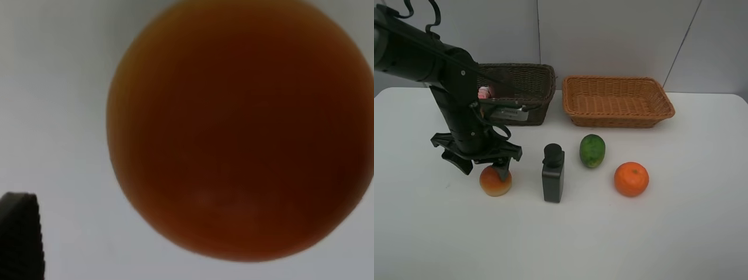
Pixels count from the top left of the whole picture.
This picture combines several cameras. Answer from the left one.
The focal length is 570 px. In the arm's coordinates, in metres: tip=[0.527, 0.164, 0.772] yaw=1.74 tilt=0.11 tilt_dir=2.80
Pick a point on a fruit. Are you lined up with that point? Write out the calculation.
Fruit: at (245, 129)
Where the gripper would land: (216, 204)
Error right in the picture: about 0.006 m
Error up in the picture: about 0.020 m
Picture right, in the arm's axes = (cos(yaw), sin(yaw)) = (cos(1.74), sin(1.74)) = (-0.168, 0.986)
Picture up, in the arm's axes = (-sin(yaw), cos(yaw)) = (-0.986, -0.168)
Move = error right * picture right + error up * picture up = 0.006 * (-0.168, 0.986) + 0.020 * (-0.986, -0.168) = (-0.021, 0.003) m
Target = tip + move = (0.527, 0.164) + (-0.021, 0.003) = (0.506, 0.167) m
Distance to move = sqrt((-0.021)^2 + 0.003^2) = 0.021 m
Lined up (within 0.02 m)? 0.021 >= 0.02, so no
